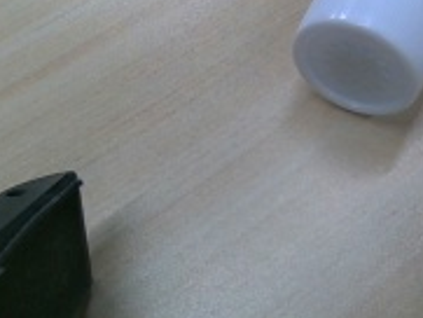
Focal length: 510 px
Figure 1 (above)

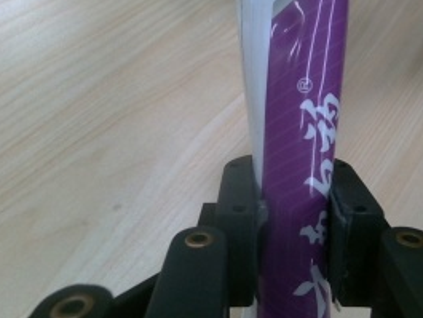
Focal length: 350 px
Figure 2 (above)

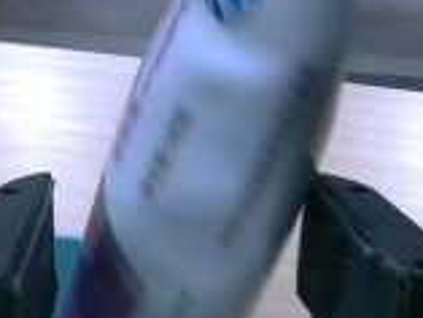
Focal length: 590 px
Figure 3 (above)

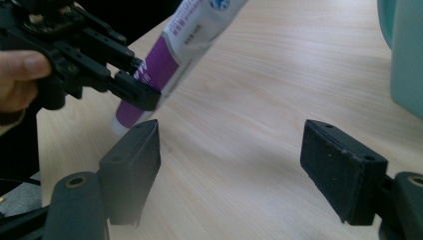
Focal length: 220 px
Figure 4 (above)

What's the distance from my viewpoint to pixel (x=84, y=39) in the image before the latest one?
around 1.629 m
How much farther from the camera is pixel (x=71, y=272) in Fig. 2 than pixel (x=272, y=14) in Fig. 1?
0.025 m
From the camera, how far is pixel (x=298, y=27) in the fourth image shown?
around 0.309 m
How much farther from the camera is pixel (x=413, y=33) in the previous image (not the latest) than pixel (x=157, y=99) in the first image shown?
1.453 m
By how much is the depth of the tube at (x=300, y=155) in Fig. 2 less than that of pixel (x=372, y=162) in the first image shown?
0.027 m
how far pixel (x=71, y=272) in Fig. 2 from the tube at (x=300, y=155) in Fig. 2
around 0.119 m
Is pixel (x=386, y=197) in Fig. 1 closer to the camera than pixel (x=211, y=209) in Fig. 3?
no
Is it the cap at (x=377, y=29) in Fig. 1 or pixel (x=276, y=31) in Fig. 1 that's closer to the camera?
the cap at (x=377, y=29) in Fig. 1
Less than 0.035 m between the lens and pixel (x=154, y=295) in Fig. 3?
no
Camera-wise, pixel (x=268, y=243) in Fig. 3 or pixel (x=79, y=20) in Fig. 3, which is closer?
pixel (x=268, y=243) in Fig. 3
